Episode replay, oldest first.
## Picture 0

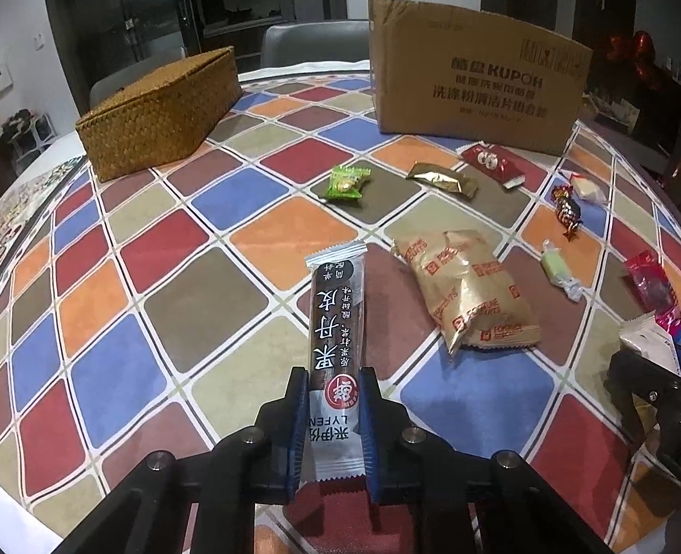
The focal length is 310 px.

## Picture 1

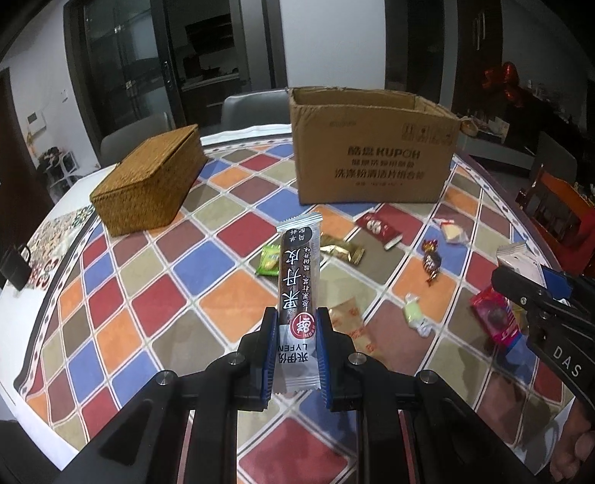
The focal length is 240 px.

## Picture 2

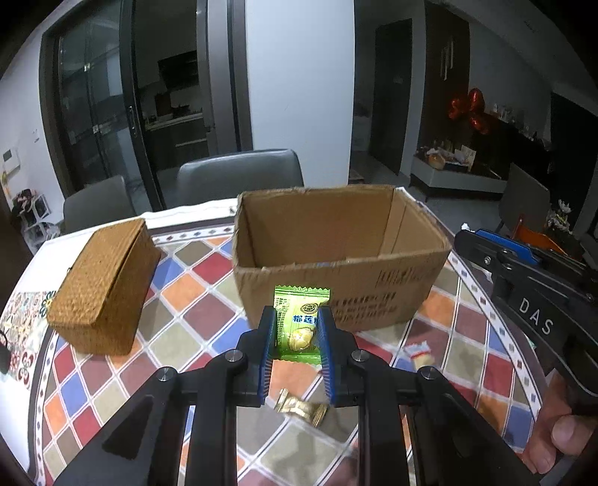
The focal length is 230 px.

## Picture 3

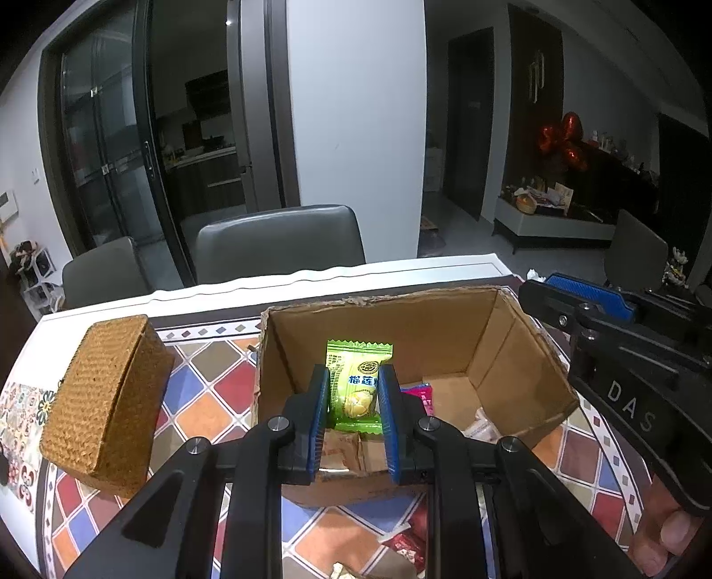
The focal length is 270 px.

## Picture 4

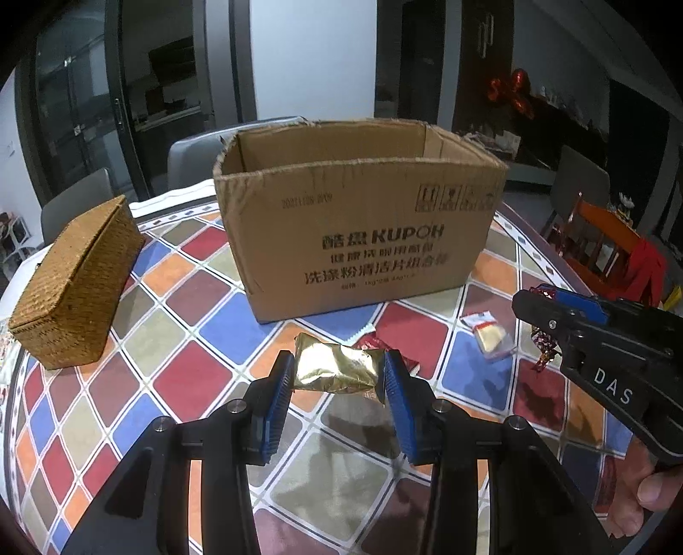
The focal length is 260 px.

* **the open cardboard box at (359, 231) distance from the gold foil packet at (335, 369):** 111mm
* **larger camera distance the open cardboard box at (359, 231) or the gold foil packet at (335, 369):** the open cardboard box
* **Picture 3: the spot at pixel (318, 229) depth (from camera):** 559mm
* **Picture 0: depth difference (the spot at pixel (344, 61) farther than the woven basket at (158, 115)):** 343mm
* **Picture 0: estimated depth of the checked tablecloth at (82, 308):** 180mm
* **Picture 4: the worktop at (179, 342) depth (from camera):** 230mm
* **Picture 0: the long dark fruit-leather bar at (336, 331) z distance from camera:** 127mm
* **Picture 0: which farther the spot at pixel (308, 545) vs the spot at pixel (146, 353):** the spot at pixel (146, 353)
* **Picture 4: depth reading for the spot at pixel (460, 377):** 207mm
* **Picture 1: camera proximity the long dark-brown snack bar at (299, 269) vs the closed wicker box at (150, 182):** the long dark-brown snack bar
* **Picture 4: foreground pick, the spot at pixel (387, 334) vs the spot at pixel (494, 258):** the spot at pixel (387, 334)
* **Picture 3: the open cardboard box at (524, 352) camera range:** 215mm
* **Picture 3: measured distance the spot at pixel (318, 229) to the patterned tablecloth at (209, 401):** 393mm
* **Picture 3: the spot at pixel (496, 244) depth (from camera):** 2152mm
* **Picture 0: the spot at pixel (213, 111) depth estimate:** 350mm
